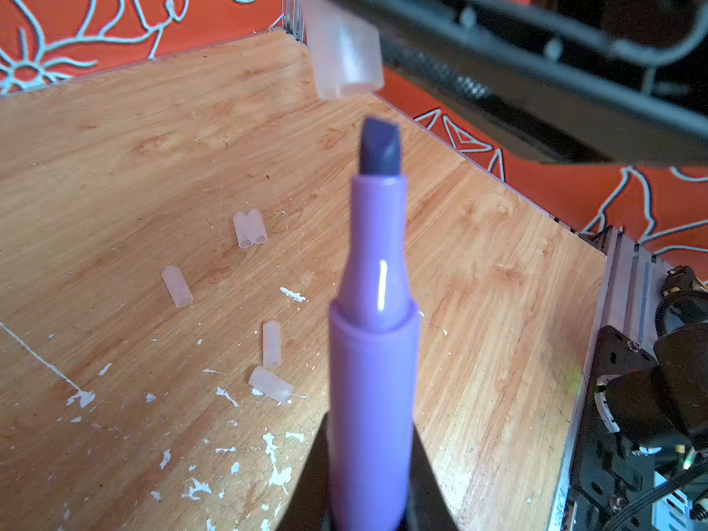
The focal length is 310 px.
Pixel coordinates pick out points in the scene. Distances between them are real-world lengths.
### For the log: distance between the spot at (109,103) and the spot at (598,470)?
About 67.7 cm.

### From where the camera stands, is the spot at (240,270) or the spot at (142,86) closer?
Closer: the spot at (240,270)

### Is the spot at (598,470) more distant from the camera than 20 cm? (yes/no)
yes

### Relative to the camera, is the spot at (643,429) farther off than the spot at (167,47)? (yes/no)
no

### How far off is the spot at (109,103) from whoever took this picture?
I'd estimate 40.0 cm.

### Estimate how far from the lens the spot at (584,99) is.
I'd say 5.2 cm.

